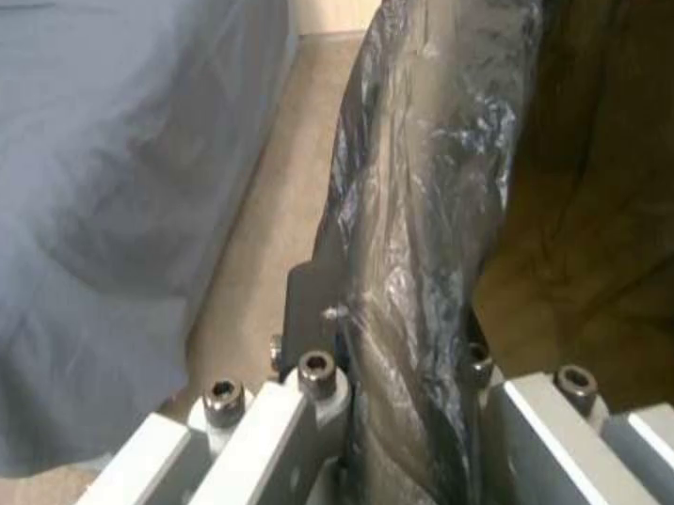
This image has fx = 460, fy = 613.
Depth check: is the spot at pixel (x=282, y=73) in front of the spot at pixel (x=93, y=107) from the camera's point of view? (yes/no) No
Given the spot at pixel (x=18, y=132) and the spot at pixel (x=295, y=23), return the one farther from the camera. It's the spot at pixel (x=295, y=23).
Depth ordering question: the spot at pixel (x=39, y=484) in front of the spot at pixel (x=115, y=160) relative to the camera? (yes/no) No
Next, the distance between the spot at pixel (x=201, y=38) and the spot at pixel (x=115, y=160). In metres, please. That's roughly 0.187 metres.
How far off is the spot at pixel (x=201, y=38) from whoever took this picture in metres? Its depth is about 0.550 metres.
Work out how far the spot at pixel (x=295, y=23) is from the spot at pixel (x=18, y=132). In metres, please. It's about 0.628 metres.
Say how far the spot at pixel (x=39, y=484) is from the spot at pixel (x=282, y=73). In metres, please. Straight line: 0.602 metres.
